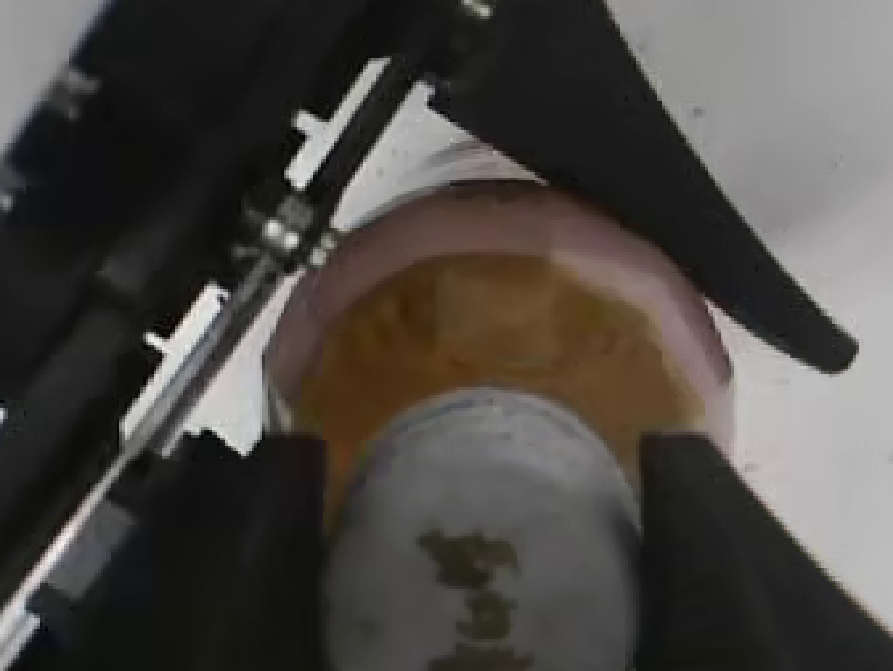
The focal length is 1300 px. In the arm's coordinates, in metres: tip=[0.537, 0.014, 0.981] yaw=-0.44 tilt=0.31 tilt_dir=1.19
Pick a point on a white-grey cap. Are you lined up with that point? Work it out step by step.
White-grey cap: at (480, 576)
Going straight down, the gripper lands at: (487, 538)
Gap right in the image ≈ 0.000 m
Gap up in the image ≈ 0.001 m
Image right, in the arm's axes = (cos(yaw), sin(yaw)) = (cos(-0.44), sin(-0.44)) = (0.905, -0.426)
Image up, in the arm's axes = (-sin(yaw), cos(yaw)) = (0.426, 0.905)
Move = gap right × image right + gap up × image up = 0.000 × (0.905, -0.426) + 0.001 × (0.426, 0.905) = (0.000, 0.001) m
Target = tip + move = (0.537, 0.014) + (0.000, 0.001) = (0.537, 0.015) m
Distance to move = √(0.000² + 0.001²) = 0.001 m
Lined up (within 0.02 m)? 0.001 < 0.02, so yes
